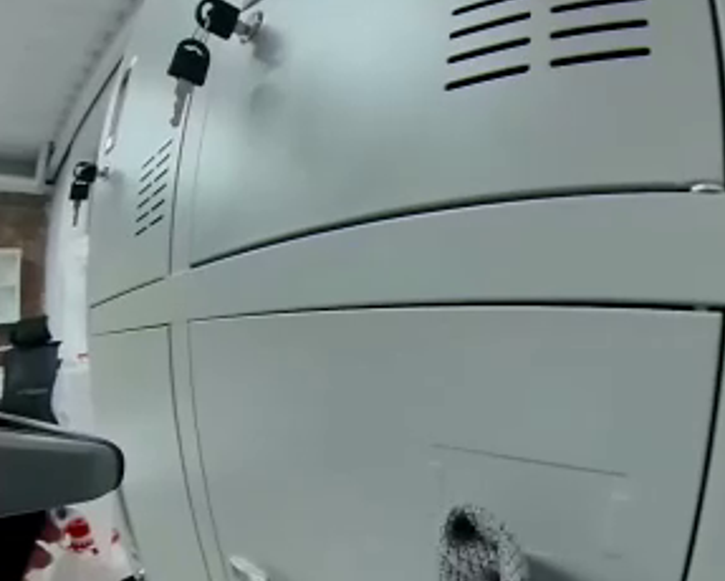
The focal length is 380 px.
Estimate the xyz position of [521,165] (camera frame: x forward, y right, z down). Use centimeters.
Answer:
(11.1, 4.5, -4.0)

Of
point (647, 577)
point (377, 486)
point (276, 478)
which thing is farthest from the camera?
point (276, 478)

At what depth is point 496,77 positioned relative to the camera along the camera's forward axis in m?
0.121

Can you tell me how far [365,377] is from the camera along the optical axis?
14.5 cm

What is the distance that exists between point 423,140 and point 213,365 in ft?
0.535

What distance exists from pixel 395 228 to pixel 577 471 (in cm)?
10.2

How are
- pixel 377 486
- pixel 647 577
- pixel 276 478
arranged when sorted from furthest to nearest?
pixel 276 478 → pixel 377 486 → pixel 647 577

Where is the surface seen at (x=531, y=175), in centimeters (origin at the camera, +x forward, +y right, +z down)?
(10.9, 4.7, -3.7)

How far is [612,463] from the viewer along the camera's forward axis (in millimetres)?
81

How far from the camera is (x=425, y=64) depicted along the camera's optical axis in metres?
0.142

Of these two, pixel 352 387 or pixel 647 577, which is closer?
pixel 647 577

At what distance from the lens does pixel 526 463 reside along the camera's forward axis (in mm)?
99

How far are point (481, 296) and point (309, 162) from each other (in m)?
0.103

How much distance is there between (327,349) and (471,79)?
112 millimetres

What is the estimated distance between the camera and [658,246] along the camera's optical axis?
81 mm

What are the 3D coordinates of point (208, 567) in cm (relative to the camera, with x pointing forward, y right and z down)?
(25.0, -13.1, 18.9)

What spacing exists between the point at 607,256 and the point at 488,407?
0.058 m

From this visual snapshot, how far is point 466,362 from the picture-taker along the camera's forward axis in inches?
4.60

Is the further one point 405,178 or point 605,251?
point 405,178

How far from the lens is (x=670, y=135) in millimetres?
82

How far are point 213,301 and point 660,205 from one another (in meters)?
0.216

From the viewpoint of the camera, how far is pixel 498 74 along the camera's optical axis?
12.1 centimetres

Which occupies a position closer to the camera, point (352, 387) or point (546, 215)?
point (546, 215)
